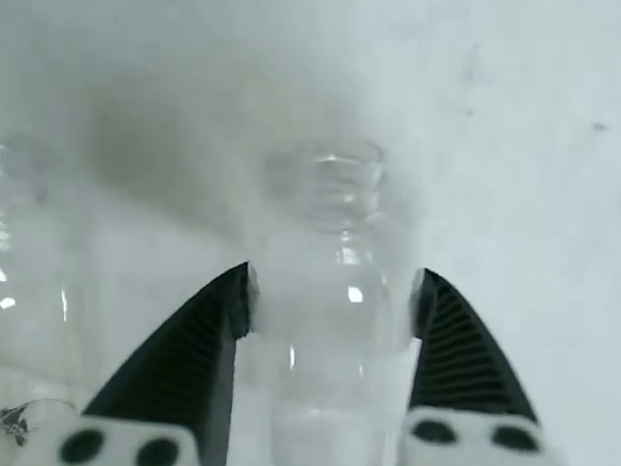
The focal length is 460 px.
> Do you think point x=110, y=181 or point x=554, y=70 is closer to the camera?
point x=554, y=70
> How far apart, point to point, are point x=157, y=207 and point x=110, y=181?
roughly 1.5 cm
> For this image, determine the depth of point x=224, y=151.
roughly 12.5 cm
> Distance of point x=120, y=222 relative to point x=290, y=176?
roughly 5.5 cm
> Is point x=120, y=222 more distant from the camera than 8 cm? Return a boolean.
true
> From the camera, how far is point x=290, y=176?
roughly 12.5 cm
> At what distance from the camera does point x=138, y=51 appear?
roughly 11.6 cm
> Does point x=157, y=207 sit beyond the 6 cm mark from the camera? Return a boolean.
true
